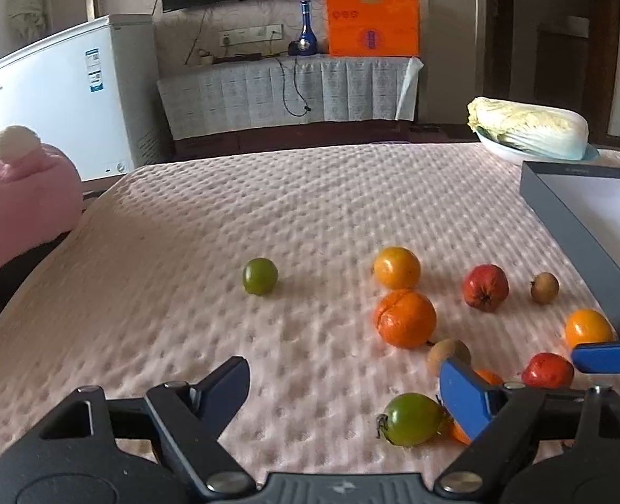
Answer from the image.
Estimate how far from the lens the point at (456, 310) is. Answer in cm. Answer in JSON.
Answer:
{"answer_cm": 27.4}
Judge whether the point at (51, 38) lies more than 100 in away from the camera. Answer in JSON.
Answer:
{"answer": false}
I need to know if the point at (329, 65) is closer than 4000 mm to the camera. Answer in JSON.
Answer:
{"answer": true}
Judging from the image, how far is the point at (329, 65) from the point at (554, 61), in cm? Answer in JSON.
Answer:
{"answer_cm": 237.8}
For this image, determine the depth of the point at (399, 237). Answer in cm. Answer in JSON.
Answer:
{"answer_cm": 36.7}
